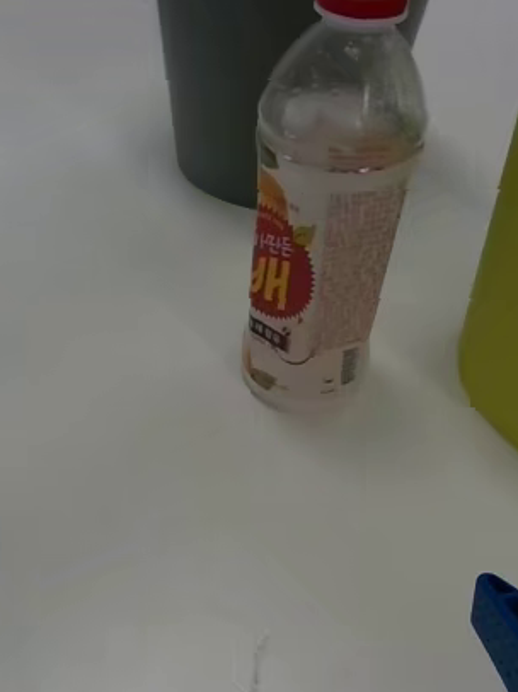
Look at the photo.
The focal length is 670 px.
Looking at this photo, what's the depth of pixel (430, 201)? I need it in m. 0.514 meters
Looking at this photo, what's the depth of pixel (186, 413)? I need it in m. 0.345 meters
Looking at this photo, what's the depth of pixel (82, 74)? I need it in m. 0.636 meters
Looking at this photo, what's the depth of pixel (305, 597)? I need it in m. 0.274 meters
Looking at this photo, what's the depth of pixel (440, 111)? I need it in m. 0.618 meters
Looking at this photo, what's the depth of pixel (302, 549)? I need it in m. 0.291 meters
